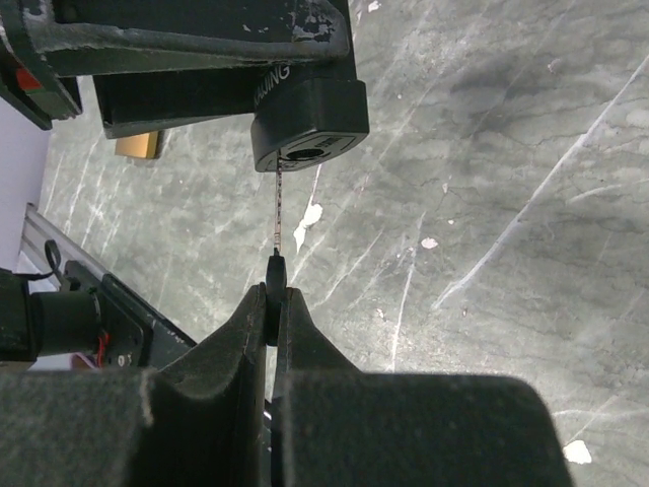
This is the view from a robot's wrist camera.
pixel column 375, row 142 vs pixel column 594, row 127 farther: Pixel column 375, row 142.
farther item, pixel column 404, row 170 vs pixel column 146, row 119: Pixel column 404, row 170.
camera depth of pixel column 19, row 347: 13.9 inches.
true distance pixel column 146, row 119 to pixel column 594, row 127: 7.0 inches.
